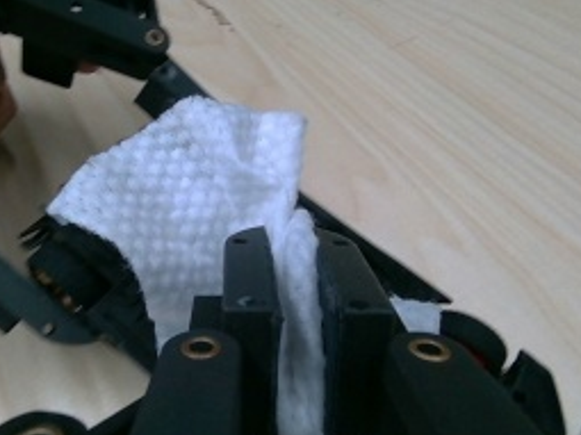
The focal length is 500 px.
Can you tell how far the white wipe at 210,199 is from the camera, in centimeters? Approx. 9.2 centimeters
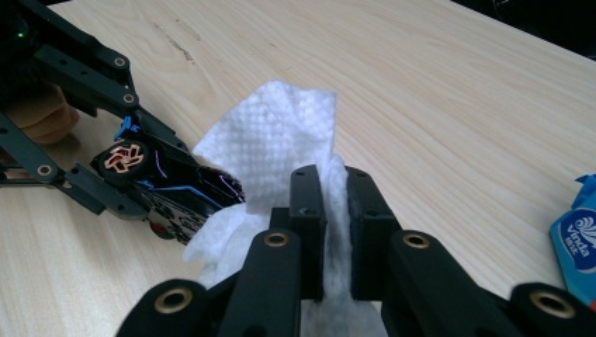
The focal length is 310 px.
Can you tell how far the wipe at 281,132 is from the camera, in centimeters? Approx. 10.0 centimeters
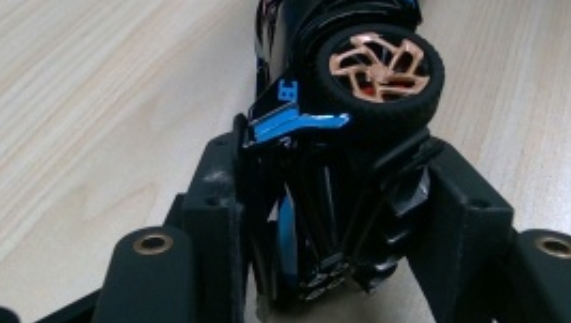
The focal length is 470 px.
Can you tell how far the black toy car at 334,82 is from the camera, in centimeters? Approx. 6.7 centimeters
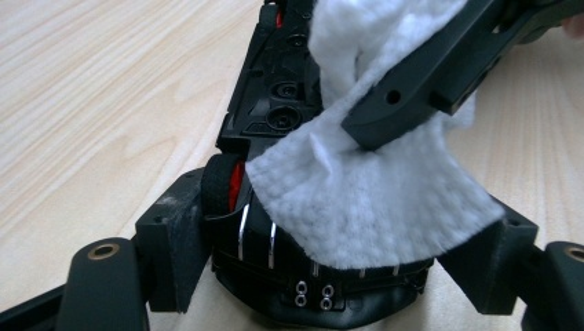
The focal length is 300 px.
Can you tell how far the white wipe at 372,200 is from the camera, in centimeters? Approx. 7.3 centimeters
